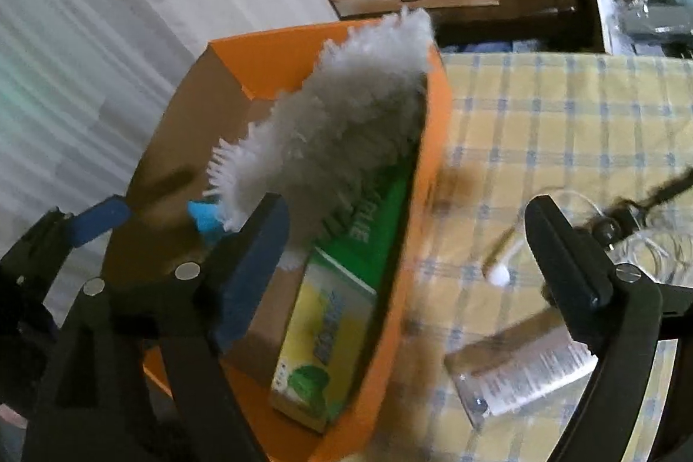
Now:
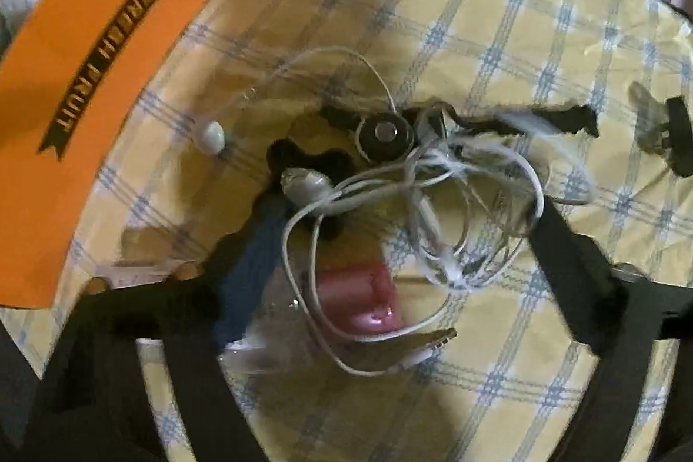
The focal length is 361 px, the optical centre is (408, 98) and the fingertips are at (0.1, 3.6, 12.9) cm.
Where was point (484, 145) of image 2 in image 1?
[657, 216]
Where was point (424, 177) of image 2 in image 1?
[634, 246]
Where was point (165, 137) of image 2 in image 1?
[455, 285]
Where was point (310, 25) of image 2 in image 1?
[526, 179]
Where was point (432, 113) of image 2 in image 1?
[625, 209]
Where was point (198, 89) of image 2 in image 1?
[469, 247]
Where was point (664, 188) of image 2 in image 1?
out of view
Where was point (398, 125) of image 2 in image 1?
[612, 223]
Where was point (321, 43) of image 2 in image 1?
[540, 190]
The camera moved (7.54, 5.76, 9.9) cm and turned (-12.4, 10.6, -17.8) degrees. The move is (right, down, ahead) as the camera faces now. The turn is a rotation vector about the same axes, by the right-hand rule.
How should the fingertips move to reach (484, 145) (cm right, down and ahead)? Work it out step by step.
In image 1: (657, 216)
Lens distortion: too large to triangulate
Depth ~ 13.9 cm
Right of the camera = (x - centre x) * depth / focal length = (484 - 408) * 13.9 / 361 = 2.9 cm
Down from the camera = (y - centre y) * depth / focal length = (145 - 98) * 13.9 / 361 = 1.8 cm
From the fingertips = (right, down, depth) - fingertips = (2.9, 1.8, 13.9) - (0.1, 3.6, 12.9) = (2.8, -1.8, 1.0) cm
Would closing now pinch that exact spot? maybe
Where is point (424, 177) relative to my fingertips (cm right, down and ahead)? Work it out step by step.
In image 1: (634, 246)
Lens distortion: too large to triangulate
Depth ~ 13.6 cm
Right of the camera = (x - centre x) * depth / focal length = (424 - 408) * 13.6 / 361 = 0.6 cm
Down from the camera = (y - centre y) * depth / focal length = (177 - 98) * 13.6 / 361 = 3.0 cm
From the fingertips = (right, down, depth) - fingertips = (0.6, 3.0, 13.6) - (0.1, 3.6, 12.9) = (0.5, -0.6, 0.7) cm
Would closing now pinch that exact spot? maybe
